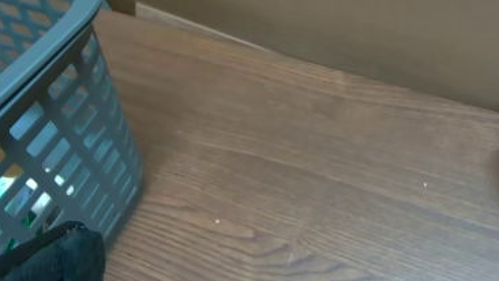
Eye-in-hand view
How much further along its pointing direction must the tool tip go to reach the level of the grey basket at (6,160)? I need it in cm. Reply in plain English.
The along-axis distance from the fingertips to the grey basket at (6,160) works out to 16.7 centimeters.
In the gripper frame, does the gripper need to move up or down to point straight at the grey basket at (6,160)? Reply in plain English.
To aim directly at the grey basket at (6,160), the end effector must shift, in its own frame, down.
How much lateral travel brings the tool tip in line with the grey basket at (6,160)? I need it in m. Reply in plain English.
The side offset from the fingertips to the grey basket at (6,160) works out to 0.198 meters left.
